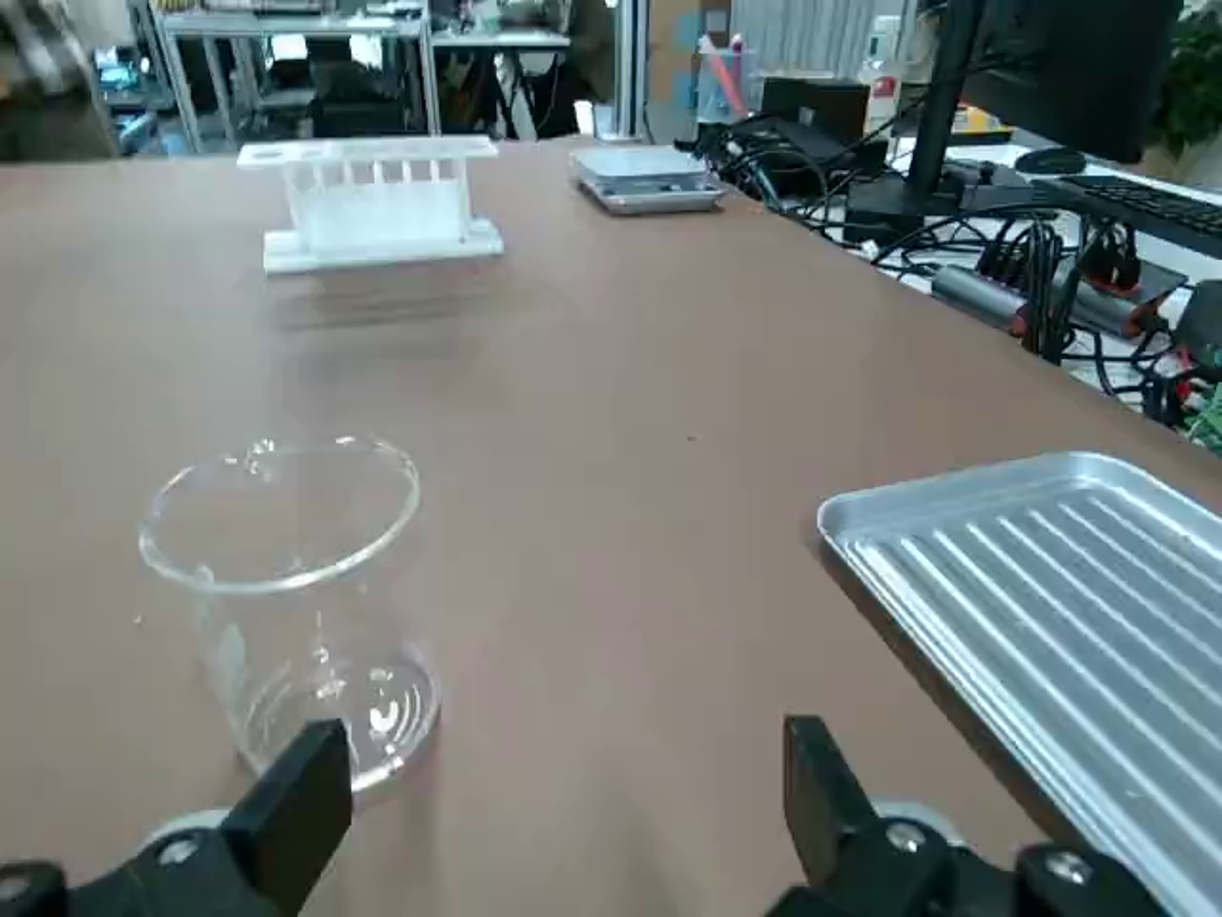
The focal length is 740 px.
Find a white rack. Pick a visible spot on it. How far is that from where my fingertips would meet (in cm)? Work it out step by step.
Where the fingertips would meet: at (572, 721), depth: about 15.6 cm
White rack: at (384, 199), depth: about 67.3 cm
Forward = object depth - fingertip depth = 67.3 - 15.6 = 51.7 cm
Right of the fingertips: about -20.0 cm
Down from the fingertips: about -29.4 cm
Distance = sqrt(forward^2 + right^2 + down^2) = sqrt(51.7^2 + (-20.0)^2 + (-29.4)^2) = 62.7 cm
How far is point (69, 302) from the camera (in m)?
0.596
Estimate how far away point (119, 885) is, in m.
0.094
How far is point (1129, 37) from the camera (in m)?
0.724
